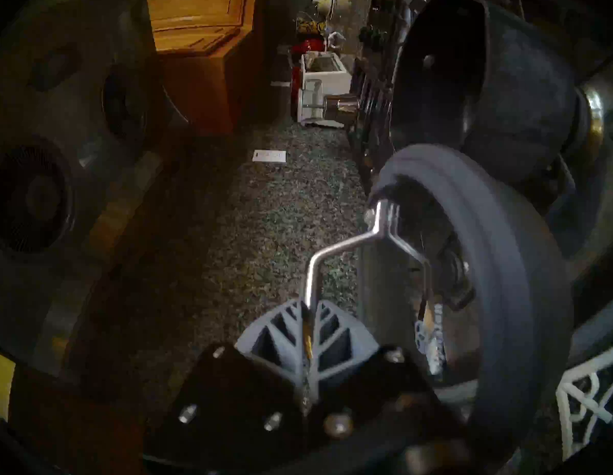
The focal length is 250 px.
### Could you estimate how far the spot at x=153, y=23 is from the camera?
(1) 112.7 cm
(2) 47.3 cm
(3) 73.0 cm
(1)

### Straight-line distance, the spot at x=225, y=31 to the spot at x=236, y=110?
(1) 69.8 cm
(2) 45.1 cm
(2)

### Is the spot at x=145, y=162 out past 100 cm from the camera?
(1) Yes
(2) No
(2)

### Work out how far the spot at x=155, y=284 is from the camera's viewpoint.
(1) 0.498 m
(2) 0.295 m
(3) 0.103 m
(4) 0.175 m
(1)

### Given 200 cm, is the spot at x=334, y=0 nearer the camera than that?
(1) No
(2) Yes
(2)

